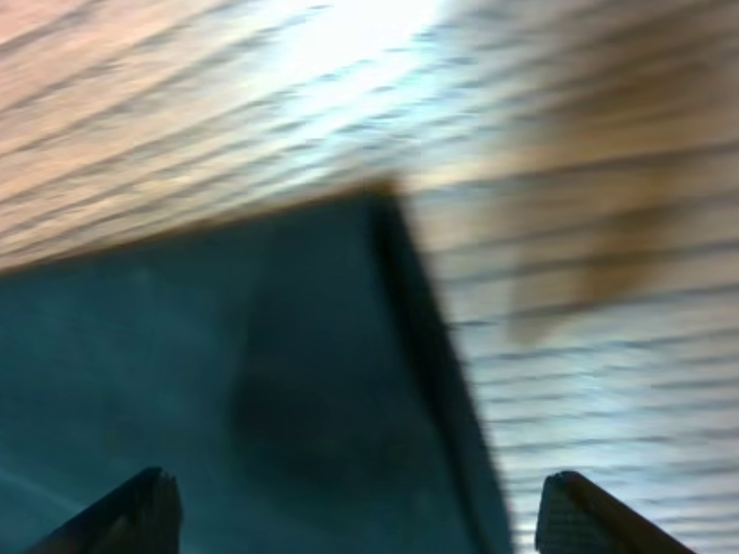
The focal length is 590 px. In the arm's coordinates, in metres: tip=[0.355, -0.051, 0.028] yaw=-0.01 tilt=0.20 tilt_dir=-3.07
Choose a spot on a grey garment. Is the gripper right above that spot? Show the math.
Grey garment: pixel (196, 353)
Where the gripper would land: (392, 376)
Offset right in the image ≈ -0.046 m
Offset up in the image ≈ -0.001 m
Image right, in the arm's axes = (cos(yaw), sin(yaw)) = (cos(-0.01), sin(-0.01)) = (1.000, -0.010)
Image up, in the arm's axes = (-sin(yaw), cos(yaw)) = (0.010, 1.000)
Move = offset right · image right + offset up · image up = -0.046 · (1.000, -0.010) + (-0.001) · (0.010, 1.000) = (-0.046, -0.001) m
Goal = tip + move = (0.355, -0.051) + (-0.046, -0.001) = (0.309, -0.052) m
Length of the move = √((-0.046)² + (-0.001)²) = 0.046 m
Lined up (within 0.02 m)? 0.046 ≥ 0.02, so no
